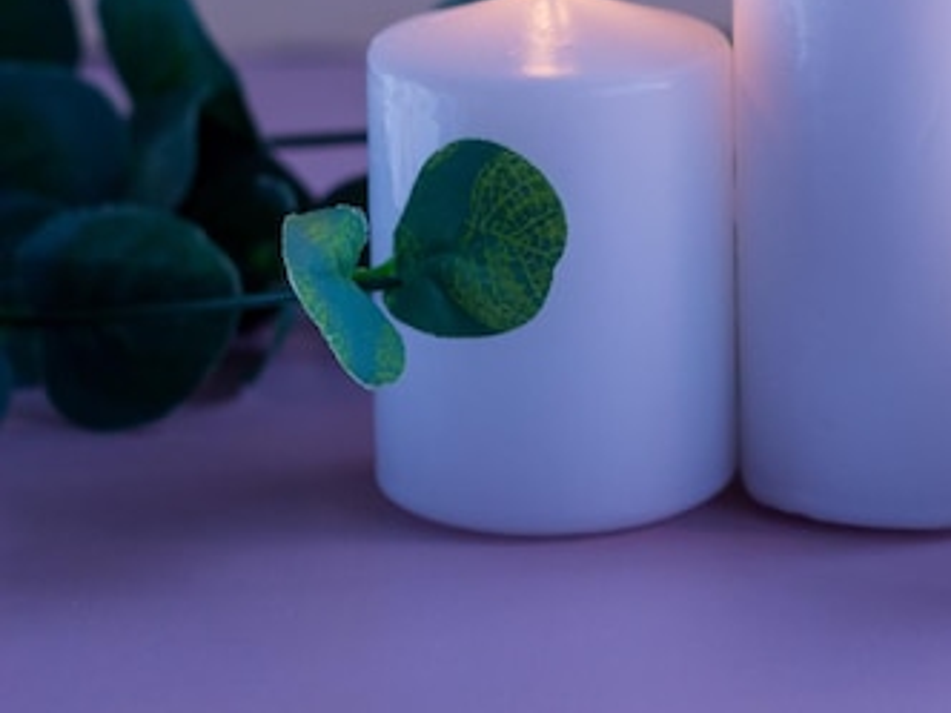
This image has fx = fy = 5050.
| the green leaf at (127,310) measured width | 4.2 centimetres |
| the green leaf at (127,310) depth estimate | 98.1 centimetres |
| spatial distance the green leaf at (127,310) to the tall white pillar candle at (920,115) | 16.8 centimetres |
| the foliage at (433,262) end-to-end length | 4.9 centimetres |
